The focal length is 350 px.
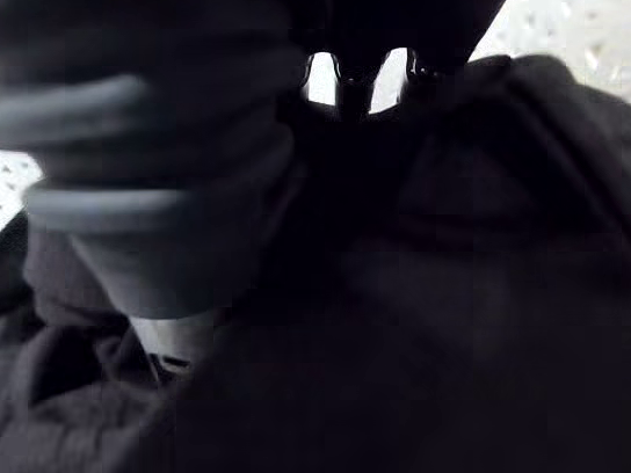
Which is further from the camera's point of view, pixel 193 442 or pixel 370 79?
pixel 370 79

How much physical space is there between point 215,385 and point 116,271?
2.7cm

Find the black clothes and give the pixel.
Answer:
(488,304)

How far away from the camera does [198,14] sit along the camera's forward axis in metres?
0.041

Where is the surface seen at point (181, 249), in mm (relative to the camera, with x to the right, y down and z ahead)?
(-23, 2, 60)

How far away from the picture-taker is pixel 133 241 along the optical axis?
0.058 metres

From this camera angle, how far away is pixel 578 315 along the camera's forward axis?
3.11 inches

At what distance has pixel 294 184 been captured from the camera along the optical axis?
0.261 ft

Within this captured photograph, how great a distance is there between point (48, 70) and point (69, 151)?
11 millimetres

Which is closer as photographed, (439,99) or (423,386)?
(423,386)

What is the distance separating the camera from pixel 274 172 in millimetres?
62

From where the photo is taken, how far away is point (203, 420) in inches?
2.38

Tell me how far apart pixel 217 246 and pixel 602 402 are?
8.2cm

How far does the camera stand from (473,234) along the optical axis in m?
0.088

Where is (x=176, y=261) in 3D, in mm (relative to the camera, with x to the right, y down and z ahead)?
(-24, 4, 61)

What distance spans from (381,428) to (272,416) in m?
0.020

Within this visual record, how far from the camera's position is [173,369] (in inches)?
3.00
